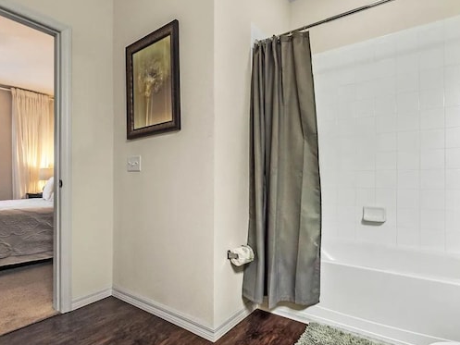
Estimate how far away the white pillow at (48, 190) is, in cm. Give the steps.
Edges: (51, 177), (48, 200)
Real size ≈ 33.2 cm
Apparent size = sqrt((51 - 48)^2 + (200 - 177)^2) = 23 px
Focal length ≈ 280 px
Distance from the camera = focal length * real size / apparent size = 280 * 33.2 / 23 = 404.2 cm
